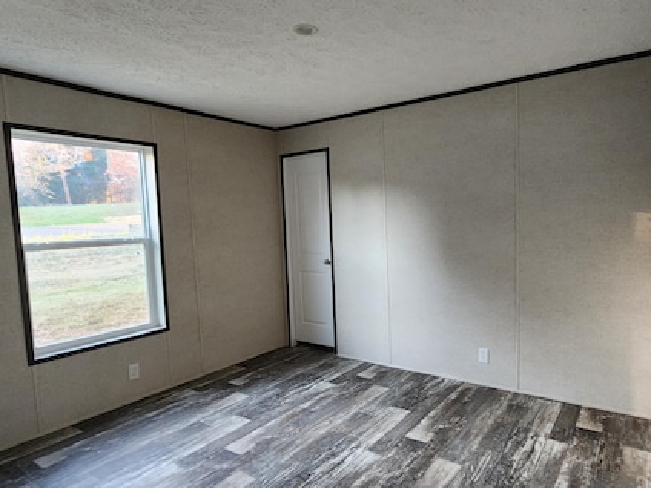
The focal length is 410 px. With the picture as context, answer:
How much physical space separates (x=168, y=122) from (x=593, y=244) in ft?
11.6

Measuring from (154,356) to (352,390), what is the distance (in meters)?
1.69

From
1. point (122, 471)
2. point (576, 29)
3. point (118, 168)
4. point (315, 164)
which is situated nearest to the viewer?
point (576, 29)

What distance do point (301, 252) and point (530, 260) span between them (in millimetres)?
2485

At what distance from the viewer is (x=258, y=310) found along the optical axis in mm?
4464

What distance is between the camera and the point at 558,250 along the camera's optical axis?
276 centimetres

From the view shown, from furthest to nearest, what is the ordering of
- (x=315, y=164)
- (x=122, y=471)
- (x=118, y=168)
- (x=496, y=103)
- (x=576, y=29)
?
(x=315, y=164) → (x=118, y=168) → (x=496, y=103) → (x=122, y=471) → (x=576, y=29)

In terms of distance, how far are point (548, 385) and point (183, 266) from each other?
3.21m

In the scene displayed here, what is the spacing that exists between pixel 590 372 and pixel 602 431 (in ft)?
1.40

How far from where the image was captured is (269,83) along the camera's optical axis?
122 inches

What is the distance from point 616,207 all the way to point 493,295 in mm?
1064

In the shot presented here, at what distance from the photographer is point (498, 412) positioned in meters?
2.75

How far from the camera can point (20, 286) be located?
298cm

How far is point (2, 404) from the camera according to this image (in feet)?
9.49

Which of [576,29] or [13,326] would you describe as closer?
[576,29]

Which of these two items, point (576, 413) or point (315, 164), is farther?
point (315, 164)

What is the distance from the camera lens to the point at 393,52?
2498mm

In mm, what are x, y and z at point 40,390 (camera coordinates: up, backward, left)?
(-1017, -3048, 1913)

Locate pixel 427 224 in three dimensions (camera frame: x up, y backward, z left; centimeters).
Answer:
(16, -344, -91)

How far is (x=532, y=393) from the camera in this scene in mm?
2925

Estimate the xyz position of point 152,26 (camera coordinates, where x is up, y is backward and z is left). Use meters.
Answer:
(1.11, -2.27, 0.86)

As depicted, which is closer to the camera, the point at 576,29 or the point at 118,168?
the point at 576,29

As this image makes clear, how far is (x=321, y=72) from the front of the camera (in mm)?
2855
